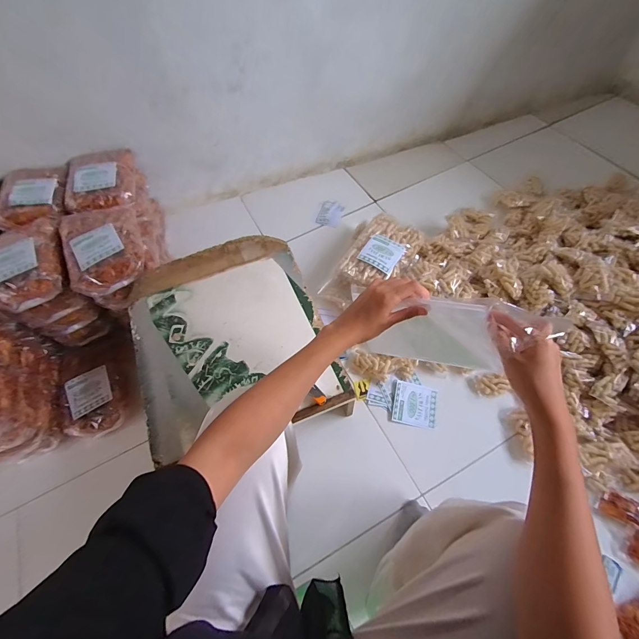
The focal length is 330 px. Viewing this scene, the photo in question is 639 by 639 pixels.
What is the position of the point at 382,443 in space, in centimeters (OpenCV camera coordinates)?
(14.4, 28.2, 74.2)

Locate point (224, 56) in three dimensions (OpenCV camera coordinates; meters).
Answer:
(-0.246, -0.681, 0.845)

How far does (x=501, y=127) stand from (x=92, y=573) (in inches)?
63.67

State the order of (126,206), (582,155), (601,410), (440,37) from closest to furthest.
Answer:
(601,410), (126,206), (440,37), (582,155)

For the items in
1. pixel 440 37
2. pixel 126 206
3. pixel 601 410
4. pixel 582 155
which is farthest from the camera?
pixel 582 155

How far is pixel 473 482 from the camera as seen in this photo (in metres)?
0.68

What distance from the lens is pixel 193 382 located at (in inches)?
25.87

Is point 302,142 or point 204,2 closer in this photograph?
point 204,2

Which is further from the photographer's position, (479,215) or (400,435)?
(479,215)

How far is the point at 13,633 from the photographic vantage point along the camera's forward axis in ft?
0.55

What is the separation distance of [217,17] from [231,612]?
44.72 inches

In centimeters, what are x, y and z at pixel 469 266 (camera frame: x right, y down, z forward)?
(39.7, -13.9, 86.1)

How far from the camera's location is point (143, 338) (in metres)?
0.70

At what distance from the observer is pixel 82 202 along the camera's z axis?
802 mm

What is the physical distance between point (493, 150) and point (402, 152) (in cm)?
34.8

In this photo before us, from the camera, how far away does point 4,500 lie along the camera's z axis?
2.406 feet

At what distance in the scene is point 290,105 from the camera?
1002mm

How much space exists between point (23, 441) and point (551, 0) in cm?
184.1

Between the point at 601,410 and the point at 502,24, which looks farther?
the point at 502,24

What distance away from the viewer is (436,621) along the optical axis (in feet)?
1.08

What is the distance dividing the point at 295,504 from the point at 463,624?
417 mm

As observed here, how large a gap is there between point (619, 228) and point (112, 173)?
1300 mm

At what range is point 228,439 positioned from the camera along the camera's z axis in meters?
0.32
